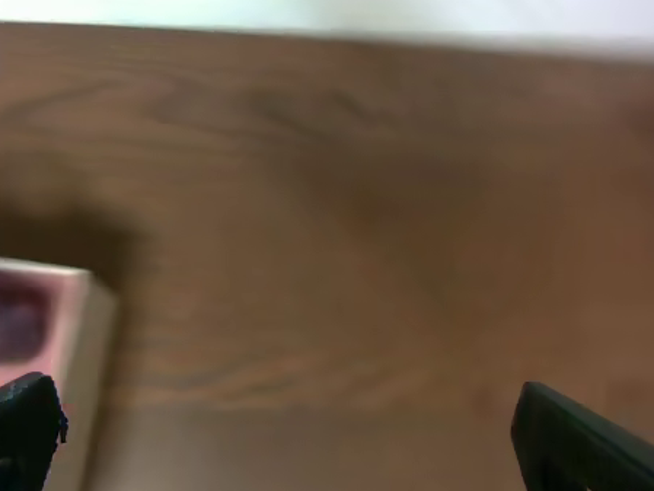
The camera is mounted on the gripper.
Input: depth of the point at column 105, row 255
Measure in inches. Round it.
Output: Somewhere near 15 in.
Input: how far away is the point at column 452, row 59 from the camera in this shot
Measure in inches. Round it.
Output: About 19 in.
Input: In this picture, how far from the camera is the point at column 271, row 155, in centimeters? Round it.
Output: That's 42 cm.
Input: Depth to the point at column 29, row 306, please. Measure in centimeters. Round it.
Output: 34 cm or so.
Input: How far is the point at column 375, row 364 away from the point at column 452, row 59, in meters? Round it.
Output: I'd say 0.31 m.
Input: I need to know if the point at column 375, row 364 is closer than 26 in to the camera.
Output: yes
